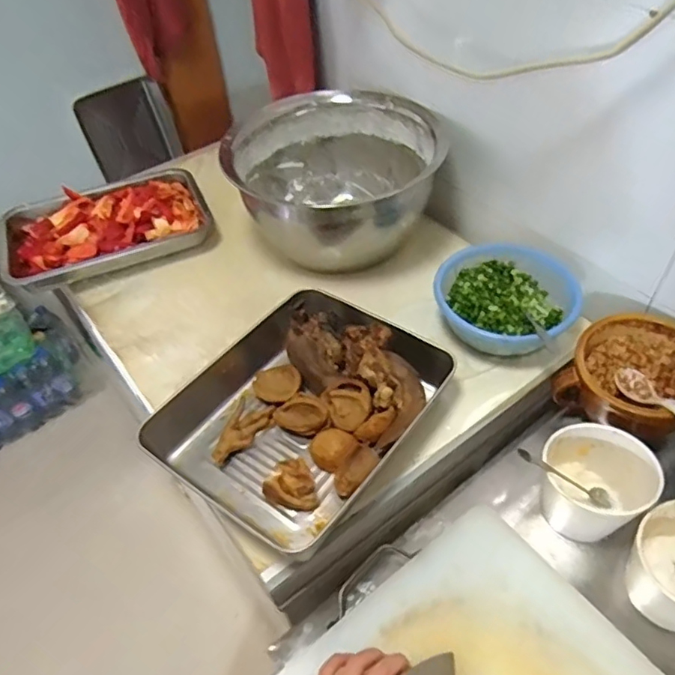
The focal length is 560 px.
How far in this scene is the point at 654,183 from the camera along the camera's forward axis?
63.6 centimetres

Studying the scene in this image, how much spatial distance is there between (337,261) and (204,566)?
36.71 inches

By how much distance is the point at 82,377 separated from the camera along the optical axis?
1692 millimetres

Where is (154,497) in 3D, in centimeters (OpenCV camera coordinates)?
(-54.3, 47.9, 168.7)

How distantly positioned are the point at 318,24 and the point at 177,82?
2.658 ft

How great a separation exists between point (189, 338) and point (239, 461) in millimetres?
218

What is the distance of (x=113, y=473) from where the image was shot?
1722mm

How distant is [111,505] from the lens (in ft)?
5.620

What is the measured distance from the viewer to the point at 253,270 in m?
0.828

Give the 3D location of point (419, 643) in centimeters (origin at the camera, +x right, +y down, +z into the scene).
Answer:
(8.0, 29.5, 53.3)

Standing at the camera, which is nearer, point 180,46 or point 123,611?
point 123,611

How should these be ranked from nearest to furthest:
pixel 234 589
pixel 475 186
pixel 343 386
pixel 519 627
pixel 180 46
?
pixel 519 627 → pixel 343 386 → pixel 475 186 → pixel 234 589 → pixel 180 46

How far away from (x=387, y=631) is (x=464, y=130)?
26.11 inches

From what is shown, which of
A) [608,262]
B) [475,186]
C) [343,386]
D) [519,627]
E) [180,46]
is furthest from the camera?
[180,46]

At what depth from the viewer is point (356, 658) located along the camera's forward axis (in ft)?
1.647

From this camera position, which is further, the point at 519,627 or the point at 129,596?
the point at 129,596

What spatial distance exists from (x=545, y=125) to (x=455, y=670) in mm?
640

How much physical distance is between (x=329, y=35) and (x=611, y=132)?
0.511m

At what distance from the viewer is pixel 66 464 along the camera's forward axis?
5.500 ft

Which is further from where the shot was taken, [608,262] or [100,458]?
[100,458]

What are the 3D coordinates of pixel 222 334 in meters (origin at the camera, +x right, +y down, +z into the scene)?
(-0.151, -0.003, 0.749)

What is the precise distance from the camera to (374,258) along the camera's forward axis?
32.23 inches

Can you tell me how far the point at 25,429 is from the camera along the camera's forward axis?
1.626 m
